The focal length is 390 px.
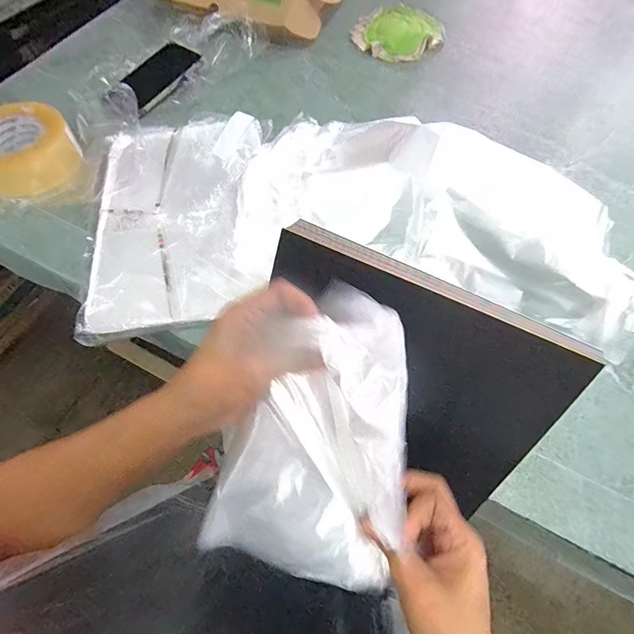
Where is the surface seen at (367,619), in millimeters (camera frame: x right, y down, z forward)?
(48, 291, 376)

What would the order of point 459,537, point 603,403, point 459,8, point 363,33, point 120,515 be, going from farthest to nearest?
point 459,8, point 363,33, point 603,403, point 120,515, point 459,537

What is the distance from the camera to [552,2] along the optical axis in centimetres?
81.8

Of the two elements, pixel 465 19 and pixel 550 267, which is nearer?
pixel 550 267

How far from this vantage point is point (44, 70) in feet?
2.271

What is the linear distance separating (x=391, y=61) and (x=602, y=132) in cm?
37.0

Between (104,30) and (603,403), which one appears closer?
(603,403)

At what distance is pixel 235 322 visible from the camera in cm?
26.9

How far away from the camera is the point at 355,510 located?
0.265m

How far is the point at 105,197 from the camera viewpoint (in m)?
0.520

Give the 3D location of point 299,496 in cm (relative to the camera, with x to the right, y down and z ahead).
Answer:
(-1.2, 12.3, 26.7)

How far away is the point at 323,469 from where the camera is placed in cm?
26.6

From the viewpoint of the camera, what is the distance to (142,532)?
0.335m

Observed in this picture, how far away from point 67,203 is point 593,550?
2.373 ft

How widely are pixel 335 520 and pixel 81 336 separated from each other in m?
0.346

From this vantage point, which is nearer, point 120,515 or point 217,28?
point 120,515

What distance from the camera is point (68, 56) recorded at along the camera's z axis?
0.690 m

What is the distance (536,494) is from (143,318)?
1.474ft

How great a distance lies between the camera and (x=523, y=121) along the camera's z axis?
63.8 centimetres

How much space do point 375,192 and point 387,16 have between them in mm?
559

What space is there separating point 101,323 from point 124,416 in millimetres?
208

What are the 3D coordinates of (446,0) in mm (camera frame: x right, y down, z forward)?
(280, -682, 840)

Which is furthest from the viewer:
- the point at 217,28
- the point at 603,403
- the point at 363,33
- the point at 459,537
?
the point at 363,33
